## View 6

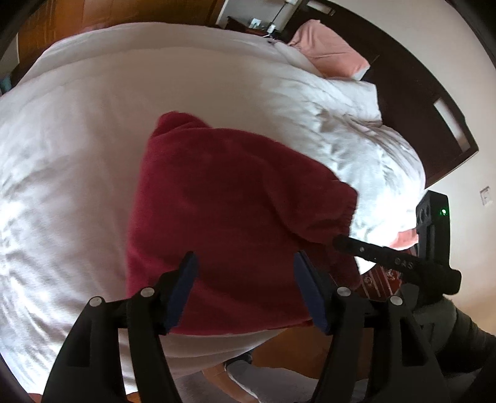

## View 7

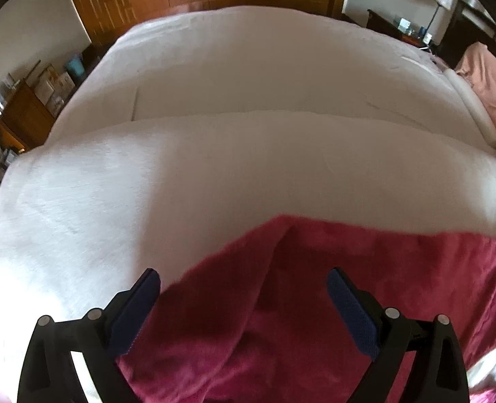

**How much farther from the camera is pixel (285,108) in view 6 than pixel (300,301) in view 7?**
0.328 m

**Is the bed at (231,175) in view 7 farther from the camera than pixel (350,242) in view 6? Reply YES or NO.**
NO

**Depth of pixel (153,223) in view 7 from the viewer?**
0.155 m

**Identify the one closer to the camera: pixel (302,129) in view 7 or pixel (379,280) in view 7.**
pixel (379,280) in view 7

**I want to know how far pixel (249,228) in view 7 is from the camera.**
0.156 m

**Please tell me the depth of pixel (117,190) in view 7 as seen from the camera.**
0.167 m

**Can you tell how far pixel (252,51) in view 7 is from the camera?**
0.413 m

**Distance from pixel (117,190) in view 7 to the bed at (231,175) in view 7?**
0.108 m

